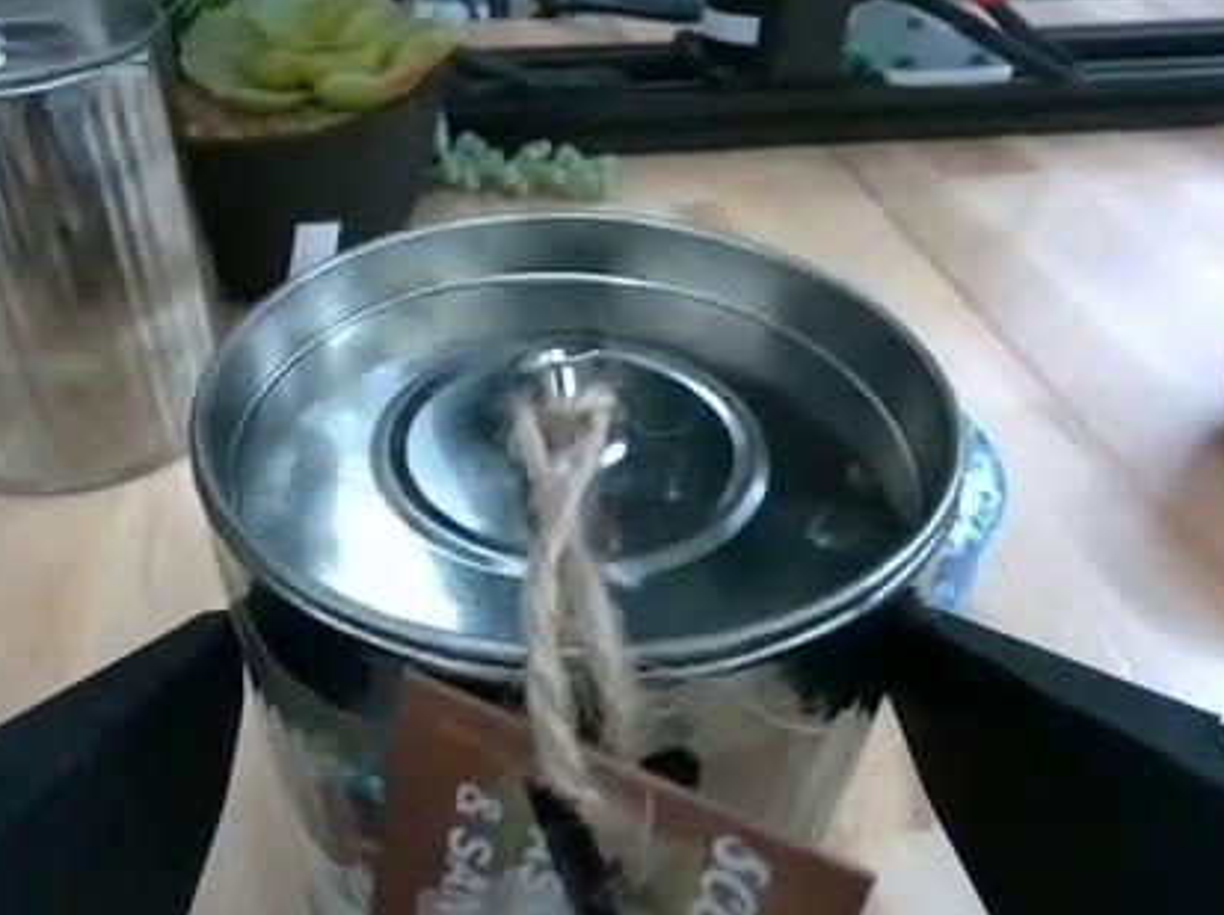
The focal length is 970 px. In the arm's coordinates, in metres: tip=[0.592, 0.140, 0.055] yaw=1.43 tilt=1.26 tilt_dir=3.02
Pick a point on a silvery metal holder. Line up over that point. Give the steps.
Silvery metal holder: pixel (697, 540)
Going straight down, the gripper lands at: (593, 663)
Gap right in the image ≈ 0.010 m
Gap up in the image ≈ -0.003 m
Image right, in the arm's axes = (cos(yaw), sin(yaw)) = (cos(1.43), sin(1.43)) = (0.140, 0.990)
Image up, in the arm's axes = (-sin(yaw), cos(yaw)) = (-0.990, 0.140)
Move = gap right × image right + gap up × image up = 0.010 × (0.140, 0.990) + (-0.003) × (-0.990, 0.140) = (0.004, 0.009) m
New position = tip + move = (0.592, 0.140) + (0.004, 0.009) = (0.596, 0.149) m
Distance to move = √(0.004² + 0.009²) = 0.010 m
Lined up before moving (within 0.02 m)? 0.010 < 0.02, so yes
